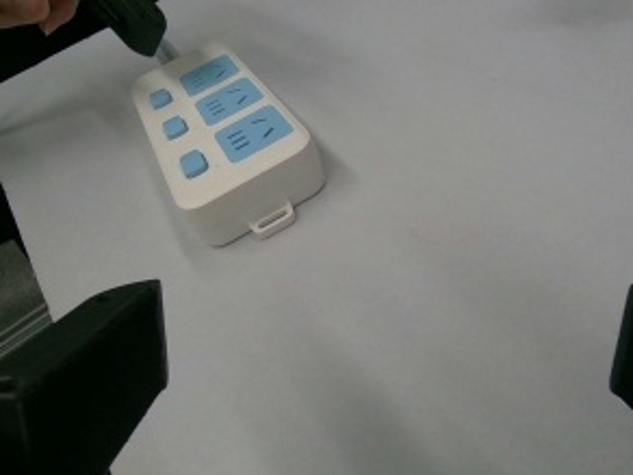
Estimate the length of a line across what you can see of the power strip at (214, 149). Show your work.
True size ≈ 6.7 cm
Opposite edges: (166, 174), (288, 113)
Size in the image = √((288 - 166)² + (174 - 113)²) = 136 px
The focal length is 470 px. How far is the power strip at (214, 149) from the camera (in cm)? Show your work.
Distance from the camera = focal length × true size / size in the image = 470 × 6.7 / 136 = 23.2 cm
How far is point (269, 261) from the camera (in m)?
0.22
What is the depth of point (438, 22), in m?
0.31
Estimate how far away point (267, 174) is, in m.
0.21
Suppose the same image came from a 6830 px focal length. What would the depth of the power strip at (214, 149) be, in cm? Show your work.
Distance from the camera = focal length × true size / size in the image = 6830 × 6.7 / 136 = 336.5 cm
